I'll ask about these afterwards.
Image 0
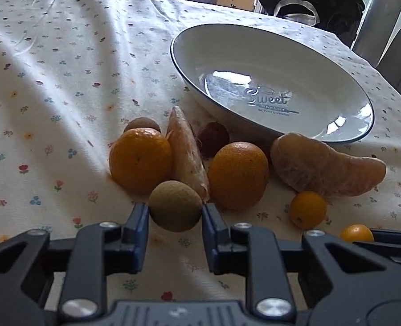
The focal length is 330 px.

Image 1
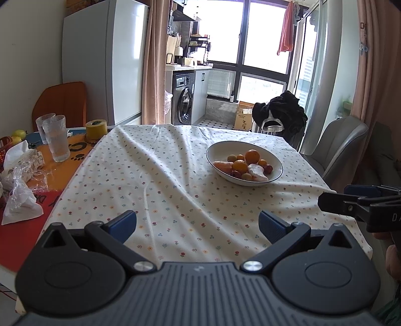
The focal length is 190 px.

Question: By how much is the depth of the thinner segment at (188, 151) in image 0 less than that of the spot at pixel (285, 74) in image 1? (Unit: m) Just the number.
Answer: 2.19

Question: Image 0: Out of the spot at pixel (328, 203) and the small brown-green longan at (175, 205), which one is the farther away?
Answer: spot at pixel (328, 203)

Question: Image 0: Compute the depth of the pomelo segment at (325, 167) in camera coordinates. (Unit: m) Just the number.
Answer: 0.22

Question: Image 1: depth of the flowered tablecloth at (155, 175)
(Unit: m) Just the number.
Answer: 0.43

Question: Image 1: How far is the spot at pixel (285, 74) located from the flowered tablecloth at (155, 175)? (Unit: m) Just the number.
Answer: 2.82

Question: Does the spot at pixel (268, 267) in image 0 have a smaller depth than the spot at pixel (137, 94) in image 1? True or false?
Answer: true

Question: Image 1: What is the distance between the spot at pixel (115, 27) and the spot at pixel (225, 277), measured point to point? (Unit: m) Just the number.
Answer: 1.19

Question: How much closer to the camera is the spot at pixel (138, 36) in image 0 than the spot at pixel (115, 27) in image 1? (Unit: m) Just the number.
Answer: 0.39

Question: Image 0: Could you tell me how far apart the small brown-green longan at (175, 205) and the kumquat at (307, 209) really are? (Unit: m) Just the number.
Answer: 0.11

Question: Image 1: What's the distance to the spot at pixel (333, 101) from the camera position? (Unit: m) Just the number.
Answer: 1.09

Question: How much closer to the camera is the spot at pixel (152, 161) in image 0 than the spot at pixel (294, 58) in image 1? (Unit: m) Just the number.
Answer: 1.89

